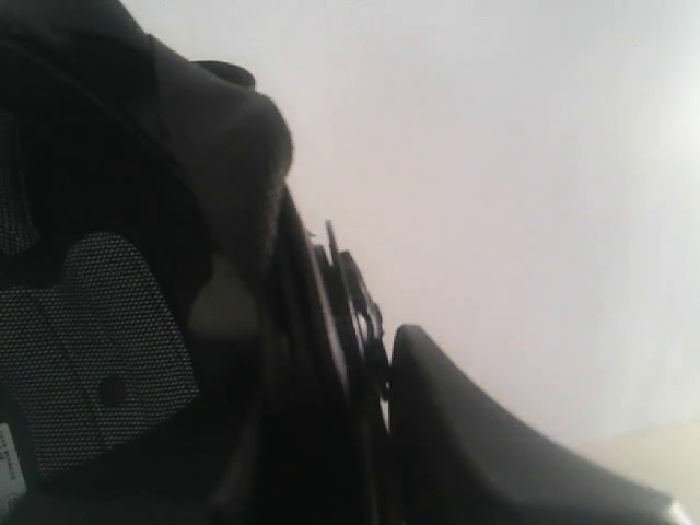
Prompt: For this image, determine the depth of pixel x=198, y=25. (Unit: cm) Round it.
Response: Maybe 52cm.

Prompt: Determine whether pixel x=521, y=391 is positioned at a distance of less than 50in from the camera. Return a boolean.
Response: True

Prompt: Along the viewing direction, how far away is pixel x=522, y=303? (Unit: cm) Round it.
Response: Somewhere near 72cm.

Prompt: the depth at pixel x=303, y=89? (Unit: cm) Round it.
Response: Its depth is about 56cm.

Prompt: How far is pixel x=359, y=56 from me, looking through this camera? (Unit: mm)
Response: Depth: 565mm.

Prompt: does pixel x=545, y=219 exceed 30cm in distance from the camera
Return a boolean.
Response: True

